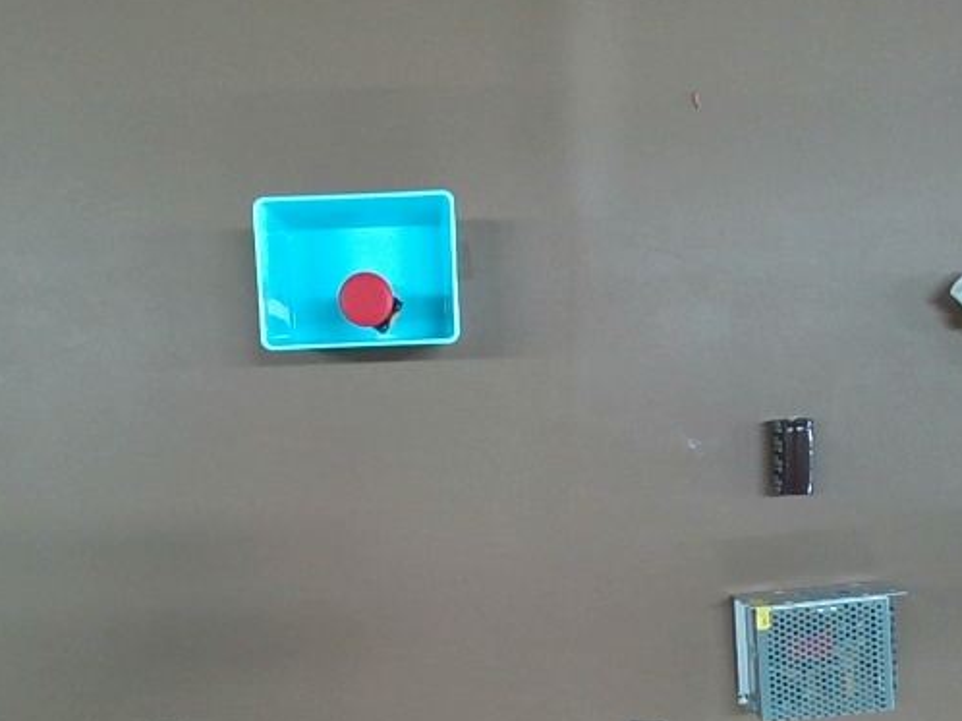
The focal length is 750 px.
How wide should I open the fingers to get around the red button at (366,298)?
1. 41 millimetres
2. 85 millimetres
1.

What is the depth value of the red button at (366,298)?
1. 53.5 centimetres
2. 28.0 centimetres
1.

